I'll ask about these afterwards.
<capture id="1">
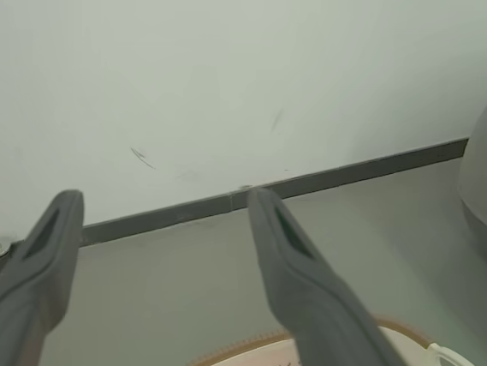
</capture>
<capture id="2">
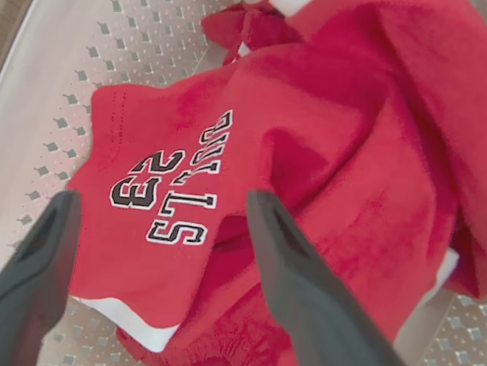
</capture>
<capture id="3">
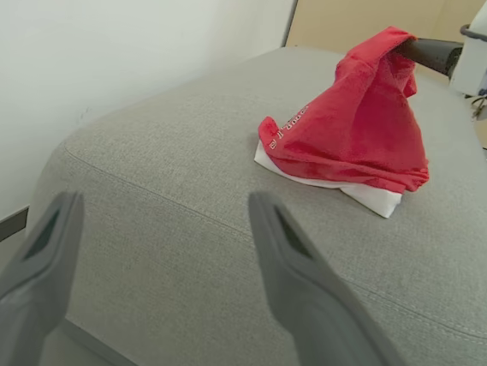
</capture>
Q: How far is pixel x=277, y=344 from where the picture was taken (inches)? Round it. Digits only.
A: 16
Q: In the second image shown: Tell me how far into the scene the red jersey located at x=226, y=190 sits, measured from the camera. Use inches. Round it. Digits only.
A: 7
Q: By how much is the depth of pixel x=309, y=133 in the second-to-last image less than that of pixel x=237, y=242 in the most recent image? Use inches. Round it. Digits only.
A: 10
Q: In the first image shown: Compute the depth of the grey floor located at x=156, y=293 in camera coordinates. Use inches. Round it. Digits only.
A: 29
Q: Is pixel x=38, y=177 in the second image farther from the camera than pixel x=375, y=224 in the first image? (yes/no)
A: no
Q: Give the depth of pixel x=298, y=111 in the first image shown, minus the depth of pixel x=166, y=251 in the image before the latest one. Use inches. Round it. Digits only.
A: 25
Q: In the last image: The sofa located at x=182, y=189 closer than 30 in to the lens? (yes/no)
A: yes
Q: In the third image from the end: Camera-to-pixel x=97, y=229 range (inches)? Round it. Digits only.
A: 32
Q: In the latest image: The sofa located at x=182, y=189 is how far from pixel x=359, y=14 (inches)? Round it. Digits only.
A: 61
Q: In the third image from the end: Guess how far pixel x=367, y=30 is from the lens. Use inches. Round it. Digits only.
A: 30
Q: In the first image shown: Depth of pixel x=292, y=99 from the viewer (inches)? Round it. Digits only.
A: 31
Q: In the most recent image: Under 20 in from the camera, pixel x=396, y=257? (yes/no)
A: yes
